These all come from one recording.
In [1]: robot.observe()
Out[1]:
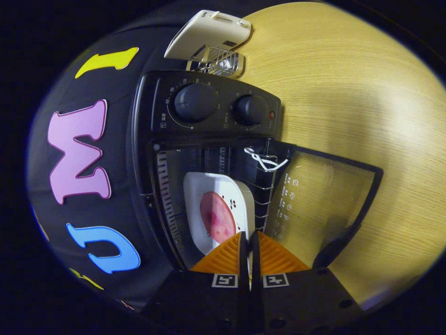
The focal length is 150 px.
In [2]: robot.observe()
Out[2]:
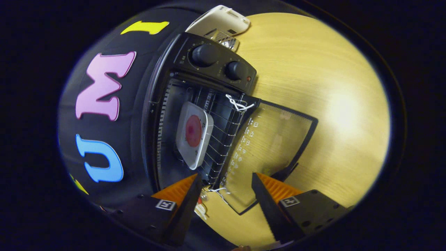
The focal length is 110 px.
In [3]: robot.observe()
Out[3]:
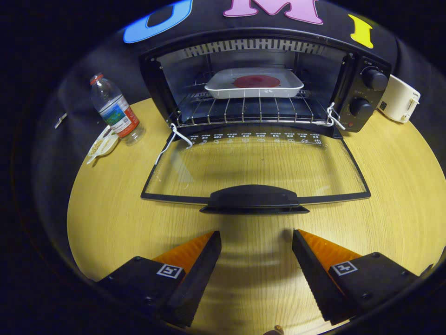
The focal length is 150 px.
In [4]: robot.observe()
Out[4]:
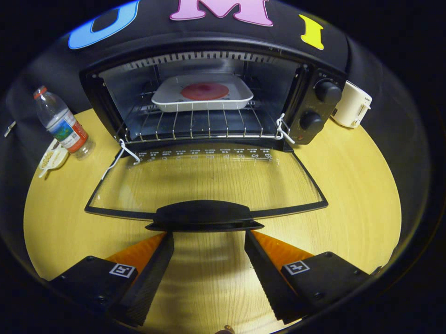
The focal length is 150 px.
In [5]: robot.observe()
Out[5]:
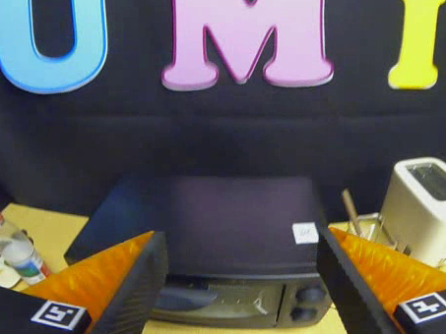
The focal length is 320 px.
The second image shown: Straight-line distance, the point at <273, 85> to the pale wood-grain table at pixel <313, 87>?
The estimated distance from the pale wood-grain table at pixel <313, 87> to the point at <273, 85> is 8.3 centimetres.

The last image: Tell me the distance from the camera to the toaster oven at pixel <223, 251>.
From the lens, the toaster oven at pixel <223, 251> is about 34.8 centimetres away.

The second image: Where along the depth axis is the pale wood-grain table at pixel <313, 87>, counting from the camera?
From where the picture was taken, the pale wood-grain table at pixel <313, 87> is about 14.4 centimetres away.

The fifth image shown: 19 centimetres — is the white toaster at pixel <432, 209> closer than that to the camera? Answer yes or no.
No

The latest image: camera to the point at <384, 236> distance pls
The depth of the point at <384, 236> is 58.1 centimetres.

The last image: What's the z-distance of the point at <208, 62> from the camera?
The camera is separated from the point at <208, 62> by 58.6 centimetres.

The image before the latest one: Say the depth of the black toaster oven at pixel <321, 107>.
The photo places the black toaster oven at pixel <321, 107> at a depth of 16.2 centimetres.

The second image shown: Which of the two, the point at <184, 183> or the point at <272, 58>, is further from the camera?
As for the point at <184, 183> and the point at <272, 58>, the farther away is the point at <272, 58>.

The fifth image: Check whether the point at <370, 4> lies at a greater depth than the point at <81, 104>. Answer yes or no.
No

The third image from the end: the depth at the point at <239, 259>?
The point at <239, 259> has a depth from the camera of 13.1 centimetres.

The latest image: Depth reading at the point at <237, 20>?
The point at <237, 20> appears at a camera distance of 54.1 centimetres.

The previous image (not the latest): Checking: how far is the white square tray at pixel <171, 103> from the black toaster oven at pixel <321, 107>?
The distance of the white square tray at pixel <171, 103> from the black toaster oven at pixel <321, 107> is about 23.2 centimetres.

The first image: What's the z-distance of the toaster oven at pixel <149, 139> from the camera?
As far as I can tell, the toaster oven at pixel <149, 139> is 11.0 centimetres from the camera.

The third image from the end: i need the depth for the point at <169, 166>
The distance from the camera to the point at <169, 166> is 20.9 centimetres.

